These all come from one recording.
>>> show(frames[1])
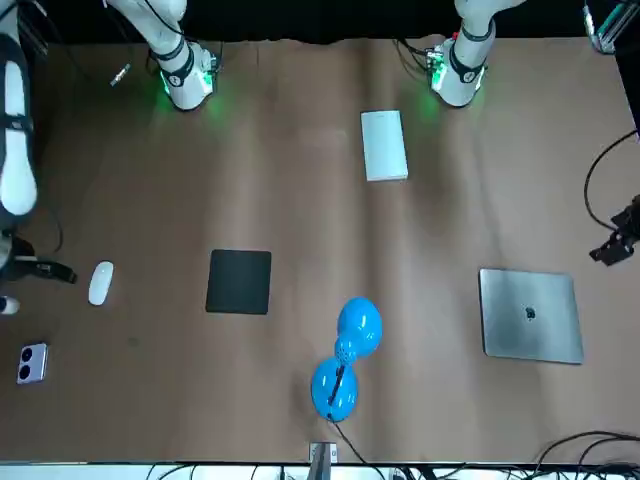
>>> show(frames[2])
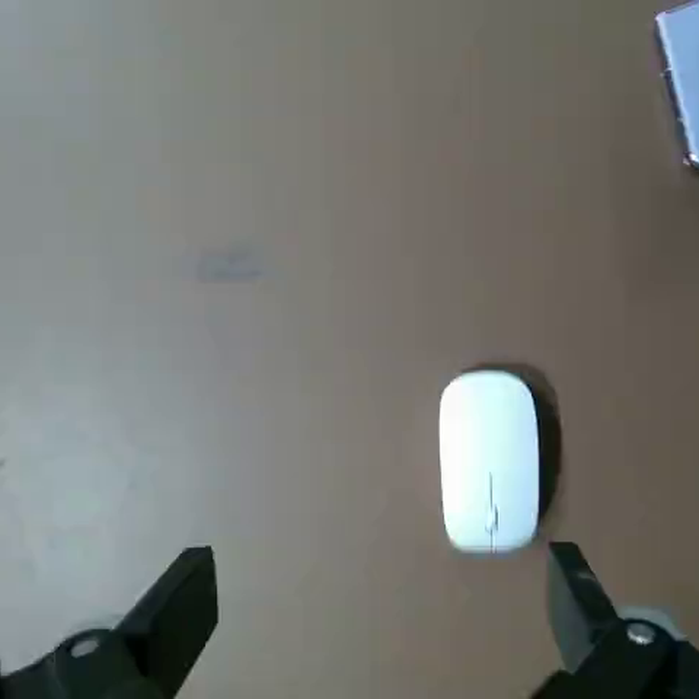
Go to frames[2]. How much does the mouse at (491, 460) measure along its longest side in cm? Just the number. 11.3
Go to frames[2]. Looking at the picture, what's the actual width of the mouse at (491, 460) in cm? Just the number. 5.8
